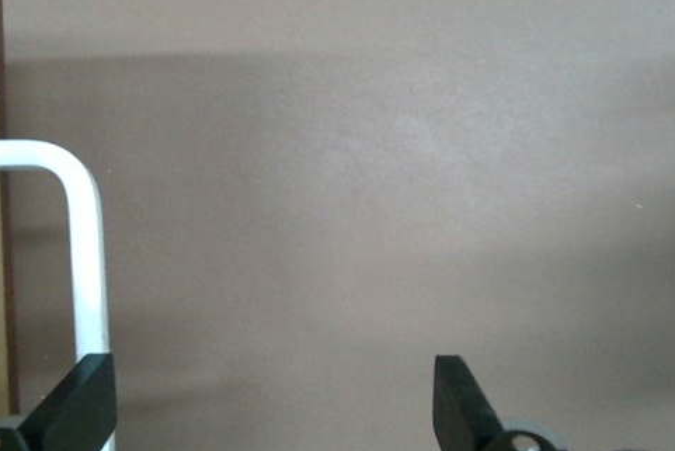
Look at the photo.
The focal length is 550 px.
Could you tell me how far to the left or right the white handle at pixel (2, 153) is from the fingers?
Left: 0.074 m.
